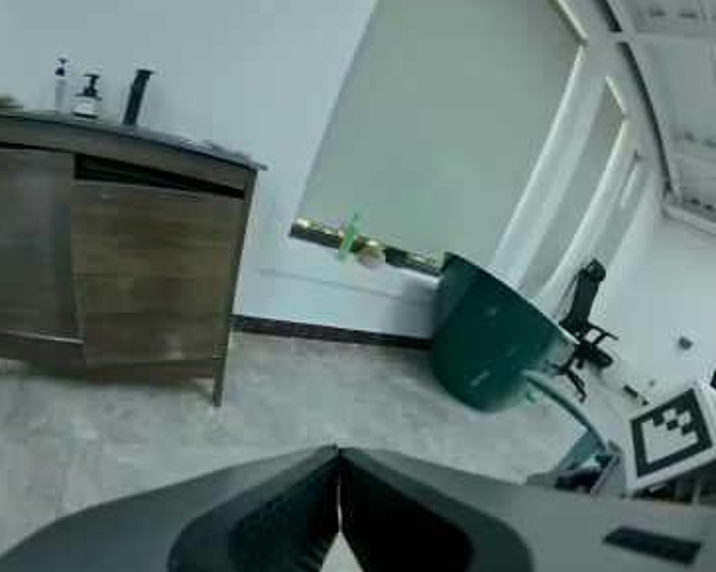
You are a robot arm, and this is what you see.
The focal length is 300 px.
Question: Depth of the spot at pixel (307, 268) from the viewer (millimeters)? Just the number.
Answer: 1351

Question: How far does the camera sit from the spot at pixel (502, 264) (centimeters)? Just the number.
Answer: 212.5

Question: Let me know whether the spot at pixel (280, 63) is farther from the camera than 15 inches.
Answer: yes

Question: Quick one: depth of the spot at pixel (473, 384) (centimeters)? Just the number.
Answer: 147.0

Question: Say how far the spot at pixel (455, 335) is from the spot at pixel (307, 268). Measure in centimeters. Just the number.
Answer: 81.7

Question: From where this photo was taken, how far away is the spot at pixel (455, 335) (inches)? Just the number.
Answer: 58.6

